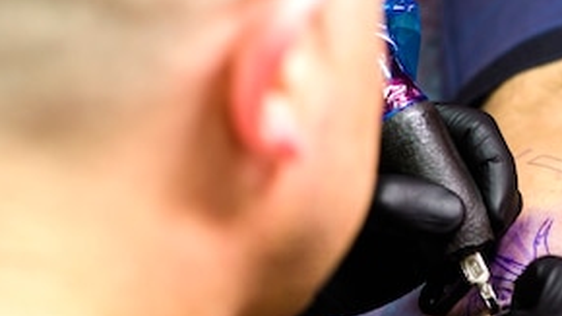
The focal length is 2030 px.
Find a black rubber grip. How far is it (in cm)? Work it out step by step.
Location: (448, 171)
Endpoints: (413, 103), (464, 295)
Span in the image = sqrt((464 - 413)^2 + (295 - 103)^2) = 199 px
Actual span ≈ 11.8 cm
Depth = focal length * actual span / span in the image = 2030 * 11.8 / 199 = 120.4 cm
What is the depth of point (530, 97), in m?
1.432
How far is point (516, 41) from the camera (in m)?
1.485
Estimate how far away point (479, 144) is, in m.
1.237
